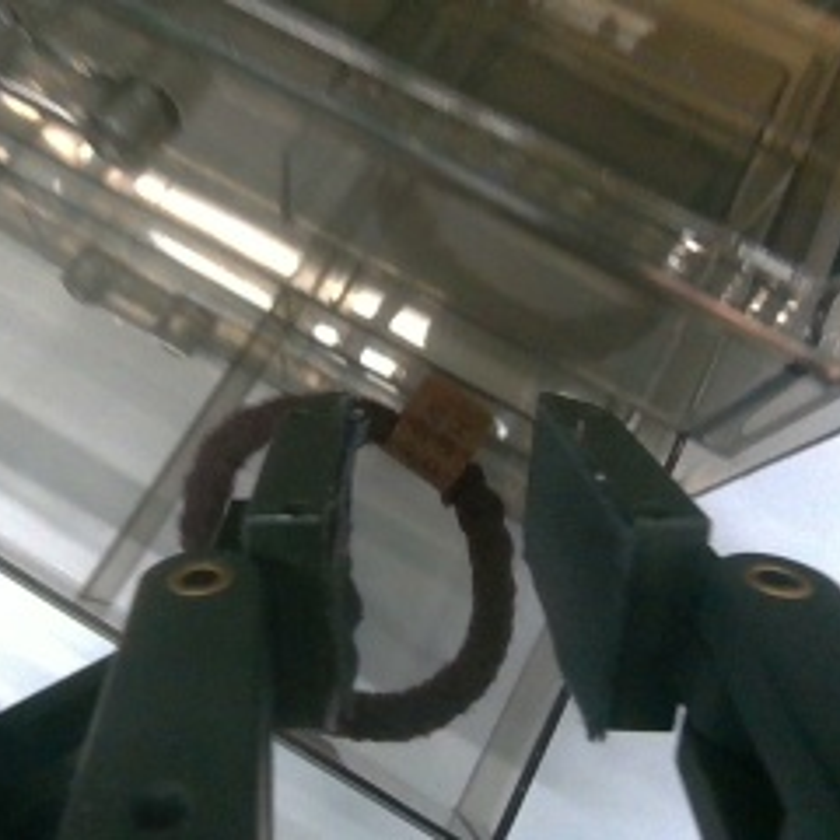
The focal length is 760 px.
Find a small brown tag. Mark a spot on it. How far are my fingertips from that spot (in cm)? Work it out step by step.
Where the fingertips would meet: pixel (426, 463), depth ~ 11.2 cm
Small brown tag: pixel (442, 428), depth ~ 11.5 cm
Ahead = object depth - fingertip depth = 11.5 - 11.2 = 0.3 cm
Right of the fingertips ~ 0.3 cm
Down from the fingertips ~ -0.5 cm
Distance = sqrt(ahead**2 + right**2 + down**2) = sqrt(0.3**2 + 0.3**2 + (-0.5)**2) = 0.7 cm
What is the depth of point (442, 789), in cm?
16.4
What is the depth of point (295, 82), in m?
0.096
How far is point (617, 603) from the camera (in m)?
0.074
